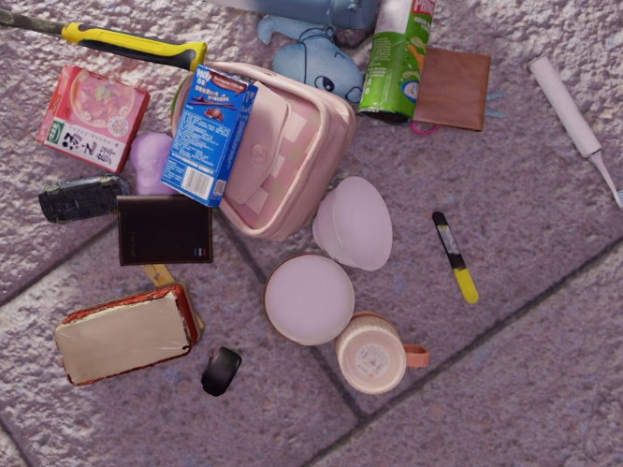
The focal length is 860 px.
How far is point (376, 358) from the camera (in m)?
1.01
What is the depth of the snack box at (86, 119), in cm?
112.1
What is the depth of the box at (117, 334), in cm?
108.1
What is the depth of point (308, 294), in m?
1.05
